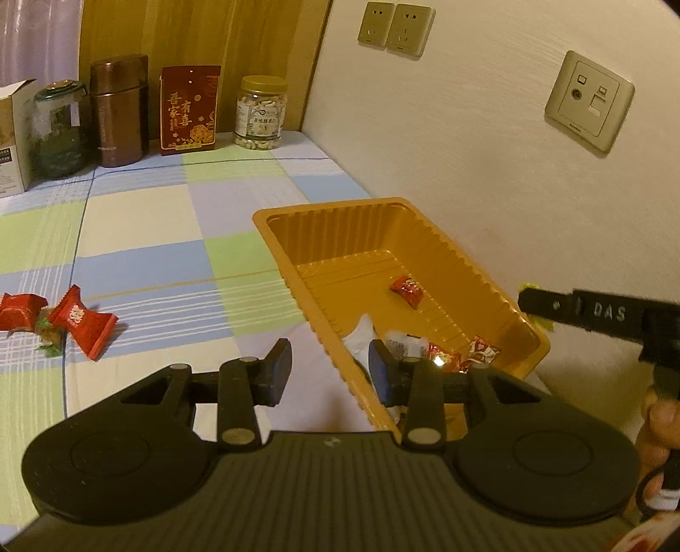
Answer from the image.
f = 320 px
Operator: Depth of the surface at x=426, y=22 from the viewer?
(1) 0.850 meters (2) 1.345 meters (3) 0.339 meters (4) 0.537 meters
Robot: 3
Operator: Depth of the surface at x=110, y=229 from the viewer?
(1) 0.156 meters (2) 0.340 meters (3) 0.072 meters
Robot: 2
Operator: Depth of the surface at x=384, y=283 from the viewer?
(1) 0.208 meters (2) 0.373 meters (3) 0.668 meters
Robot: 2
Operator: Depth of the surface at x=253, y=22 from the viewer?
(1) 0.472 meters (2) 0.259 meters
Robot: 1
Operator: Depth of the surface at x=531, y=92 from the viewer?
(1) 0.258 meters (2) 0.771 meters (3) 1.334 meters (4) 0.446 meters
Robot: 1
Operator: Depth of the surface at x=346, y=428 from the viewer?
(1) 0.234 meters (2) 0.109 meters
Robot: 1
